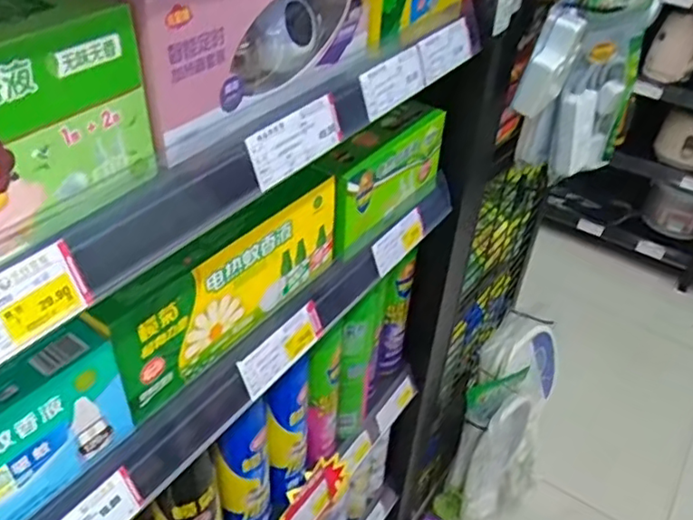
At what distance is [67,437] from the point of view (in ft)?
1.356

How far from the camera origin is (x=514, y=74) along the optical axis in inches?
30.69

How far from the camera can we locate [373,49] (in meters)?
0.517

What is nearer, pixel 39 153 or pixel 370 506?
pixel 39 153

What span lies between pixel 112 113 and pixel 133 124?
0.055 feet

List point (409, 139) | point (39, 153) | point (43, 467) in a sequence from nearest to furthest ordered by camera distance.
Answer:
point (39, 153), point (43, 467), point (409, 139)

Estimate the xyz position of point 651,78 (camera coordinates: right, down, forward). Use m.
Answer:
(1.118, -0.665, 2.290)

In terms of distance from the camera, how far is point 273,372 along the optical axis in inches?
21.59

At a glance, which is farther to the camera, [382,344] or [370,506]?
[370,506]

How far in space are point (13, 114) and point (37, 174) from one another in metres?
0.032

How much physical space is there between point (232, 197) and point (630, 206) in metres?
2.490

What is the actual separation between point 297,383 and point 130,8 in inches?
17.40

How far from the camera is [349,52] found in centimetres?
50.2

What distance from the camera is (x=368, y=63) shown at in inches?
20.18

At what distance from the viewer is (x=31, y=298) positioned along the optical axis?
0.309 meters

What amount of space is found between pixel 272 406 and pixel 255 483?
8.9 centimetres

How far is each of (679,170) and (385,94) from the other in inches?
94.15

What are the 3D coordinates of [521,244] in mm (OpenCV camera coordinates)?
(350, -32, 1250)

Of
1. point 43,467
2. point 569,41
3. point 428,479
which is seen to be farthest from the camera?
point 428,479

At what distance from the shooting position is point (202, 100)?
0.384 meters

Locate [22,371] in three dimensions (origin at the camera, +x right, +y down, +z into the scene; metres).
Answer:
(-0.201, 0.069, 0.387)

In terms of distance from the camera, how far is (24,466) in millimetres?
394

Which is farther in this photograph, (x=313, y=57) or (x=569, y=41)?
(x=569, y=41)
